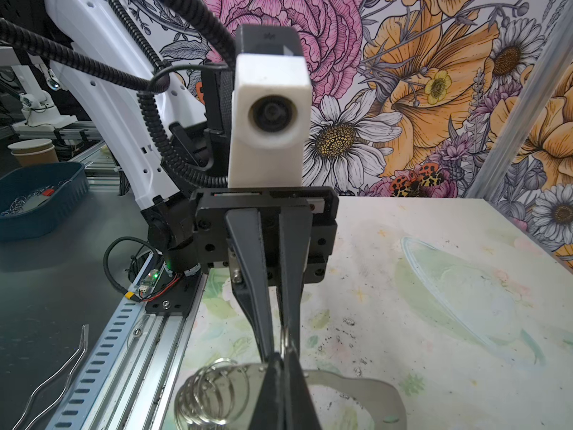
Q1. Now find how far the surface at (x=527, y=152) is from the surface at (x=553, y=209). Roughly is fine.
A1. The straight-line distance between the surface at (x=553, y=209) and the surface at (x=527, y=152) is 15 cm.

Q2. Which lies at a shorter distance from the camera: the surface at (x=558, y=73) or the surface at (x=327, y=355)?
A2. Comparing how far the surface at (x=558, y=73) and the surface at (x=327, y=355) are from the camera, the nearer is the surface at (x=327, y=355).

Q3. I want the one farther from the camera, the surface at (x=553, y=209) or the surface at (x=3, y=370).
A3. Of the surface at (x=553, y=209) and the surface at (x=3, y=370), the camera is farther from the surface at (x=553, y=209).

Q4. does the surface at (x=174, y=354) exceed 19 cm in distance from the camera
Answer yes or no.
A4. Yes

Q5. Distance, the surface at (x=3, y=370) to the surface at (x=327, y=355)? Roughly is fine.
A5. The segment joining the surface at (x=3, y=370) and the surface at (x=327, y=355) has a length of 44 cm.

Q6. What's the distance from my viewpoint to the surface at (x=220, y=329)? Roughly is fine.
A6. In this image, the depth of the surface at (x=220, y=329) is roughly 36 cm.

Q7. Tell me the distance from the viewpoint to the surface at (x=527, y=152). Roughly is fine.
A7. The camera's distance to the surface at (x=527, y=152) comes out to 62 cm.

